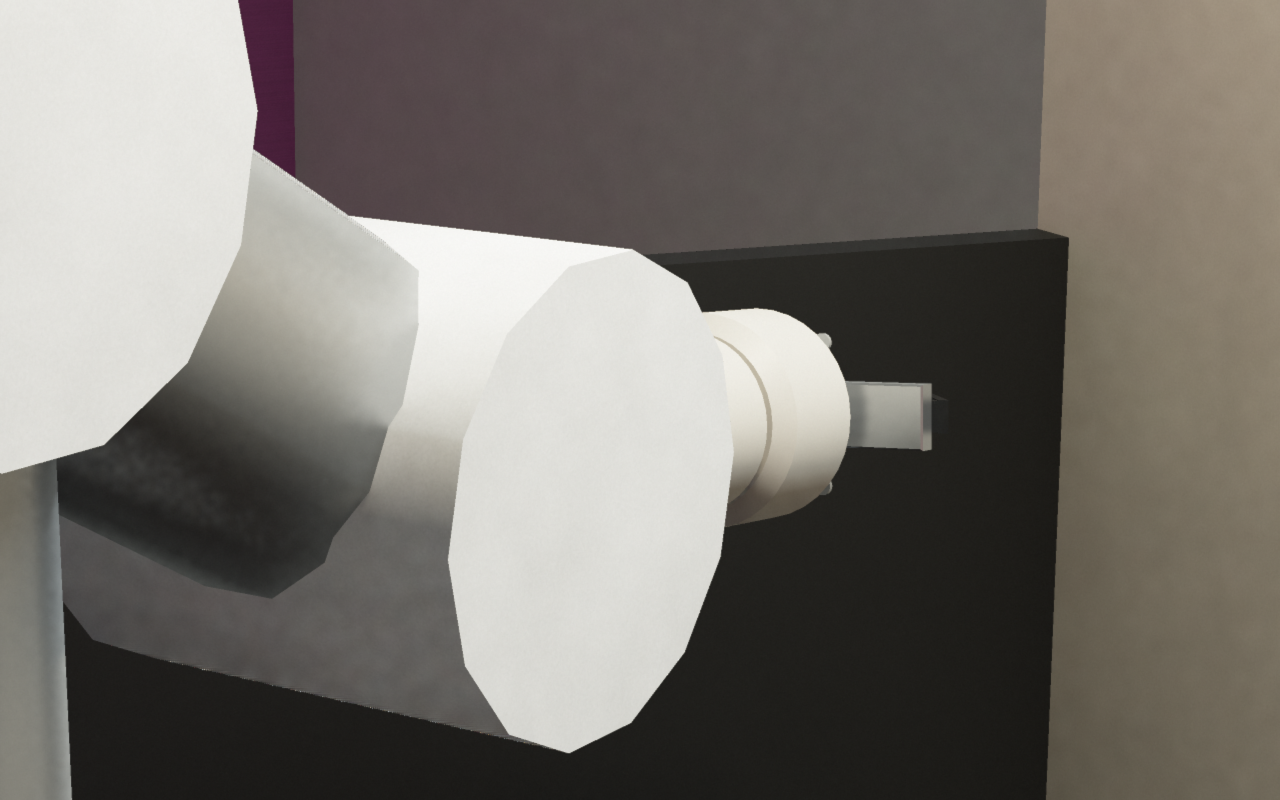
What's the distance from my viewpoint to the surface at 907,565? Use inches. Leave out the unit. 40.1
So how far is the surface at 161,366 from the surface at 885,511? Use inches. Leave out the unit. 20.4
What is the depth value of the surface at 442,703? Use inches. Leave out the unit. 24.5
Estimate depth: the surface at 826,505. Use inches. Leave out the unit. 39.4
